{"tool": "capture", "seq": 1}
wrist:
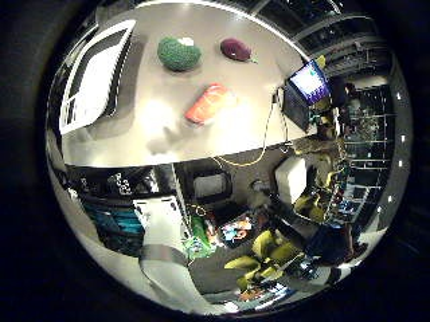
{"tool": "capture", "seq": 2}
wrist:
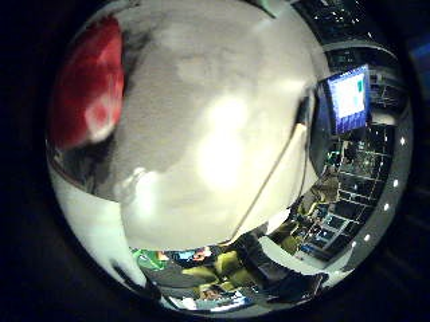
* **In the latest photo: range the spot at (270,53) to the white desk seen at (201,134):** 158 mm
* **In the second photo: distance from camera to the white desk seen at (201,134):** 85 mm
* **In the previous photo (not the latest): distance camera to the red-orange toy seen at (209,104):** 282 mm
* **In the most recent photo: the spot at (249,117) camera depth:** 108 mm
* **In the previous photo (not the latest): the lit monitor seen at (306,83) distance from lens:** 525 mm
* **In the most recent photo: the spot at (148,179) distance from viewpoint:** 64 mm
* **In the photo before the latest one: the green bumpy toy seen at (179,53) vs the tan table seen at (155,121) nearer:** the green bumpy toy
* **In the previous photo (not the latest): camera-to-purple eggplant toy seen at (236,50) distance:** 330 mm
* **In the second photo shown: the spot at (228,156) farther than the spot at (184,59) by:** 30 mm
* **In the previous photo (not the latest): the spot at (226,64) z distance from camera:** 382 mm
